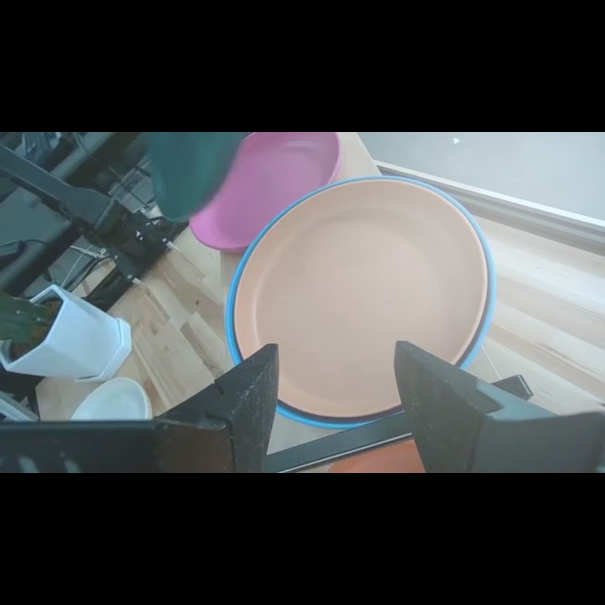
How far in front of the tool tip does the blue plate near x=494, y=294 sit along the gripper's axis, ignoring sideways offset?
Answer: approx. 73 millimeters
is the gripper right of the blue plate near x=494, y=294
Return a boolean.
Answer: false
